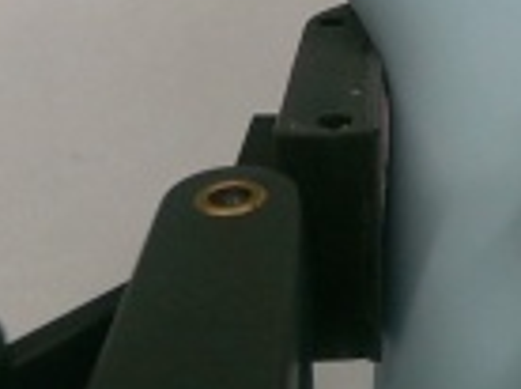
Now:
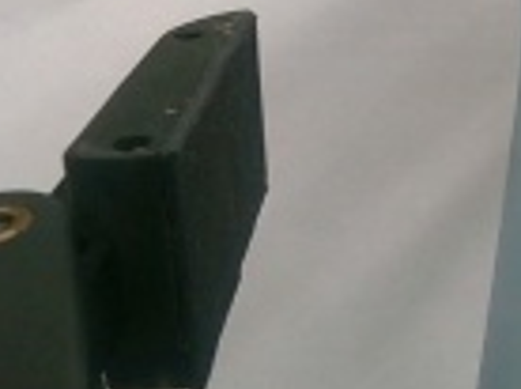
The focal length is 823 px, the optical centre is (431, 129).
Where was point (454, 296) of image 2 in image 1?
hidden
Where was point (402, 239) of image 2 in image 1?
hidden
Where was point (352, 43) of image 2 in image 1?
out of view
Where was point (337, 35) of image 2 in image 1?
out of view
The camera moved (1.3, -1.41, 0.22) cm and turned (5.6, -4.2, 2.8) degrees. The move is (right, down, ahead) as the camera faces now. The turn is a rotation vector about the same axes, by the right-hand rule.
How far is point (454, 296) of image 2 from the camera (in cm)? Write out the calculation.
Match in image 1: hidden, so can't triangulate
Depth ≈ 18.8 cm
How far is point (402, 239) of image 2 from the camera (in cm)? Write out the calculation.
Match in image 1: hidden, so can't triangulate
Depth ≈ 19.7 cm
